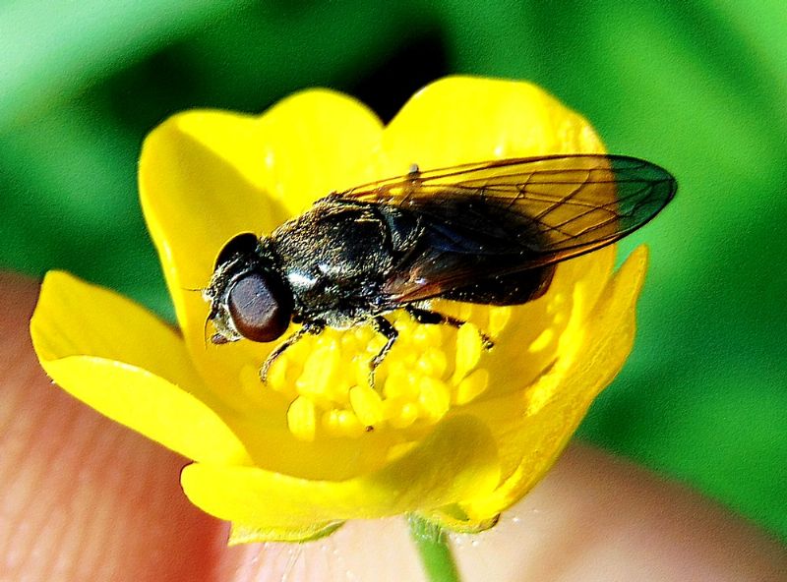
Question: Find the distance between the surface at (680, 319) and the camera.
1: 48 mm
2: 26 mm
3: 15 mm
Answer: 1

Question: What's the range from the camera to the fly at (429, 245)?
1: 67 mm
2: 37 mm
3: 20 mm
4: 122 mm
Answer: 2

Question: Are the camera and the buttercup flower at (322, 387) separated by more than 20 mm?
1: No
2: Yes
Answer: 2

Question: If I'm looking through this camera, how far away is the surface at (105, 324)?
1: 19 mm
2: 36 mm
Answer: 2

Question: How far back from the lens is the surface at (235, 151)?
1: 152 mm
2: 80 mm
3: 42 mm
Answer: 3

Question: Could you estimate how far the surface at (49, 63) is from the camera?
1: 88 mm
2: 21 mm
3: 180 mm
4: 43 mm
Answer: 4

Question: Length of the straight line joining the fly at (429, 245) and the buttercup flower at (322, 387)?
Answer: 5 mm.

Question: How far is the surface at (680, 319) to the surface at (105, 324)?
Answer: 20 mm.

